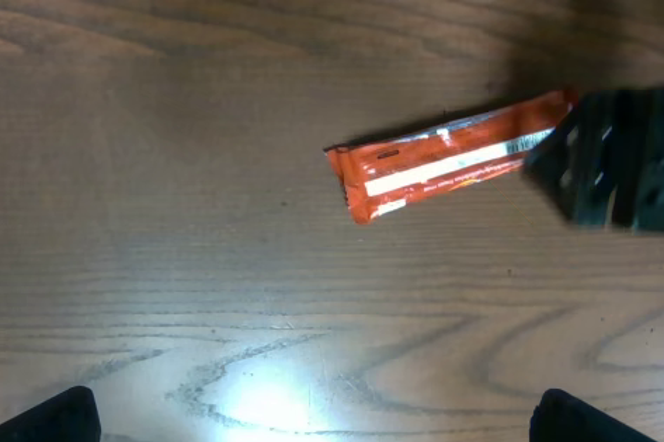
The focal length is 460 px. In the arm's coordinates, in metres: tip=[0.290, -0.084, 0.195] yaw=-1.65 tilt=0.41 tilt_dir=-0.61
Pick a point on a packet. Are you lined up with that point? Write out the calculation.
Packet: at (397, 170)
Where the gripper would land: (241, 271)
Error right in the image ≈ 0.104 m
Error up in the image ≈ 0.067 m
Image right, in the arm's axes = (cos(yaw), sin(yaw)) = (cos(-1.65), sin(-1.65)) = (-0.079, -0.997)
Image up, in the arm's axes = (-sin(yaw), cos(yaw)) = (0.997, -0.079)
Move = error right × image right + error up × image up = 0.104 × (-0.079, -0.997) + 0.067 × (0.997, -0.079) = (0.059, -0.109) m
Goal = tip + move = (0.290, -0.084) + (0.059, -0.109) = (0.349, -0.193) m
Distance to move = √(0.059² + (-0.109)²) = 0.124 m
Lined up (within 0.02 m)? 0.124 ≥ 0.02, so no
